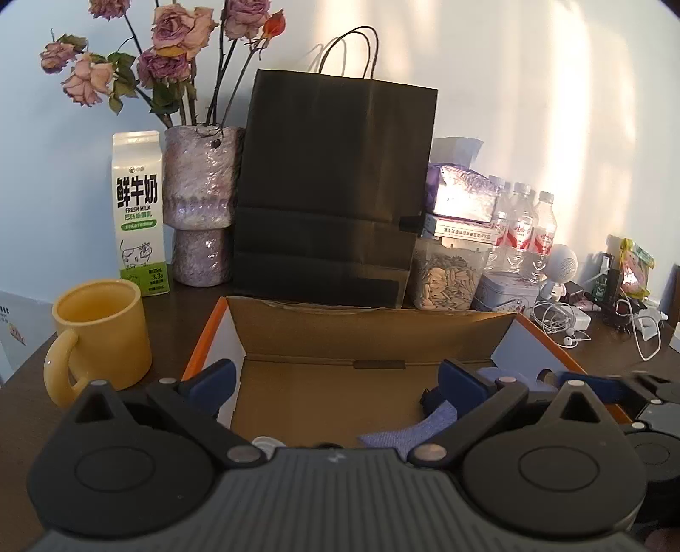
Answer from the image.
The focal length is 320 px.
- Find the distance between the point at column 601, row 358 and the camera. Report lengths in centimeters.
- About 37.6 cm
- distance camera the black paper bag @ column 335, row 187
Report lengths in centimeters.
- About 41.4 cm
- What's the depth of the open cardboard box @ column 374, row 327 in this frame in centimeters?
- About 31.4 cm
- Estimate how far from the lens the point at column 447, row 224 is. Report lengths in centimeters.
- About 39.0 cm
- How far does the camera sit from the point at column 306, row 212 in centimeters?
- About 42.5 cm
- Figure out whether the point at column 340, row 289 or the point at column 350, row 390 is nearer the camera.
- The point at column 350, row 390
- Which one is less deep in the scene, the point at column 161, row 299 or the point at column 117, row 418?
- The point at column 117, row 418
